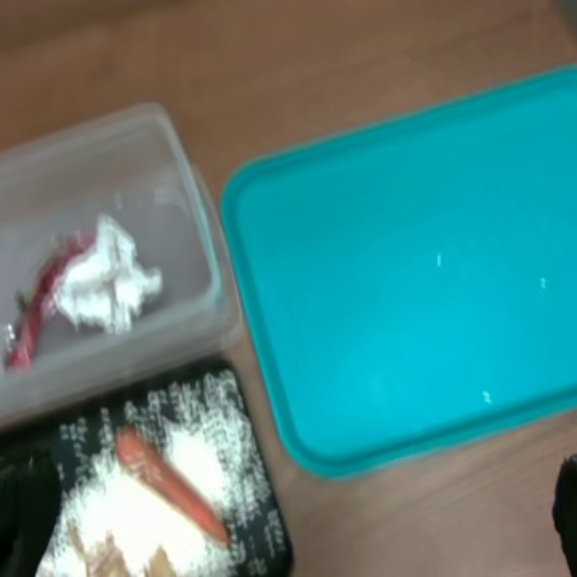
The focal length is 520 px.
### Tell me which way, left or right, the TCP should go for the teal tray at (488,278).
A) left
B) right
B

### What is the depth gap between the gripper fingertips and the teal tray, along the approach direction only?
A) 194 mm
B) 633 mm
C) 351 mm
C

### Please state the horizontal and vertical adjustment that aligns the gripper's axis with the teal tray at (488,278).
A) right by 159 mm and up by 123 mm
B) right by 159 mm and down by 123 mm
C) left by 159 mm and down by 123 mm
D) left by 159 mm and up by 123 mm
B

